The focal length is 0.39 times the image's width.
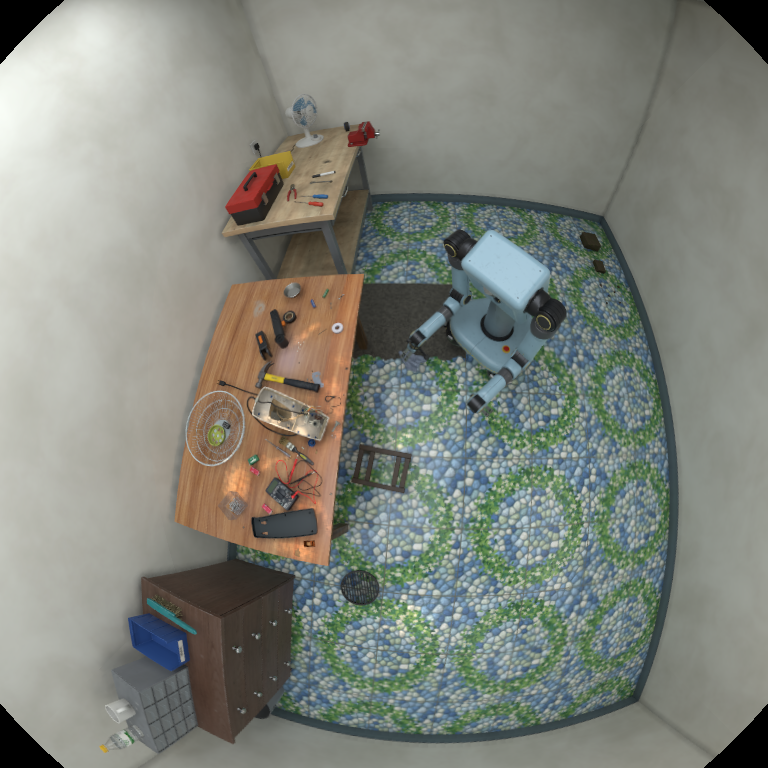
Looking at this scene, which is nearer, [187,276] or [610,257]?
[187,276]

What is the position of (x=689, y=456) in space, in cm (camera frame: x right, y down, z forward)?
(196.2, 46.6, 117.6)

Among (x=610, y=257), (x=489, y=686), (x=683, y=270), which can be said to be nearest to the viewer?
(x=489, y=686)

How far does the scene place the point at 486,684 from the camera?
3.519 feet

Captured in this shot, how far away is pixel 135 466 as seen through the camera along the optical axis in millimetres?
890

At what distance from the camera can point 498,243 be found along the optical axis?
1.001 m

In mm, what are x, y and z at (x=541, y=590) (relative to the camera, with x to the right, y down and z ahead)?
(898, 1178, 1268)

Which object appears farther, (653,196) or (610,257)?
(610,257)

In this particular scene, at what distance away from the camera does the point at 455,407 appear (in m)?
1.720

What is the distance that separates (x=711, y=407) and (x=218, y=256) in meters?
2.988

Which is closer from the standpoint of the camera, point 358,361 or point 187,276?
point 187,276

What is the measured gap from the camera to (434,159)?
1.983 meters

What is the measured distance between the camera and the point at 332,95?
1.463 meters

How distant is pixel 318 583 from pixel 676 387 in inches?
103.64

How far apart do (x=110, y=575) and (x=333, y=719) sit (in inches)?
65.19

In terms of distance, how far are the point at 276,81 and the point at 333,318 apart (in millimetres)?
2007

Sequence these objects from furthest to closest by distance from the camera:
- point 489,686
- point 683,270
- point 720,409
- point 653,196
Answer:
point 653,196 → point 683,270 → point 489,686 → point 720,409

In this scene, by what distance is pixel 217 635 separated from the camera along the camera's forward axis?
2.274ft

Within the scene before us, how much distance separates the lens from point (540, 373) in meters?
1.728

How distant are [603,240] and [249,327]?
9.910 ft

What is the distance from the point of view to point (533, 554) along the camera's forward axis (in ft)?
4.457

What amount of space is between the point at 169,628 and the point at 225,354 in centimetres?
125.8

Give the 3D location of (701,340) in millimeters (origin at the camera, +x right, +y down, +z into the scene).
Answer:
(1982, -272, 1109)
